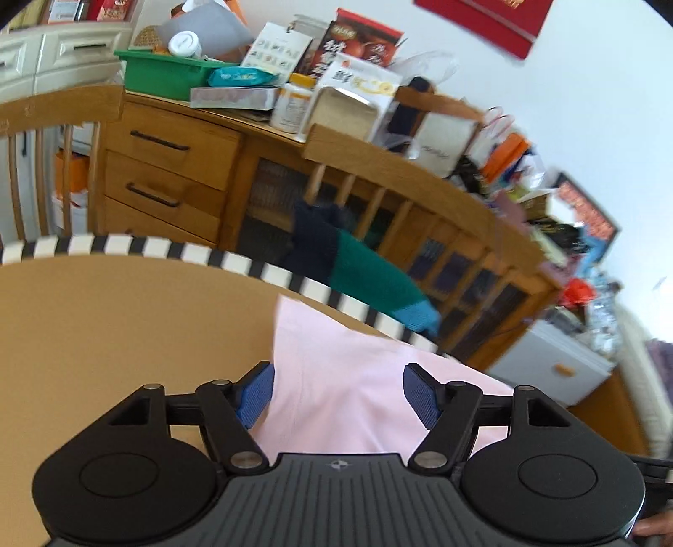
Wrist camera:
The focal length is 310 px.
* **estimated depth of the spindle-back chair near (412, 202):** 527 mm
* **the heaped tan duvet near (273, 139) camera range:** heaped tan duvet not found
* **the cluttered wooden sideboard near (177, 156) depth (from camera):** 557 mm
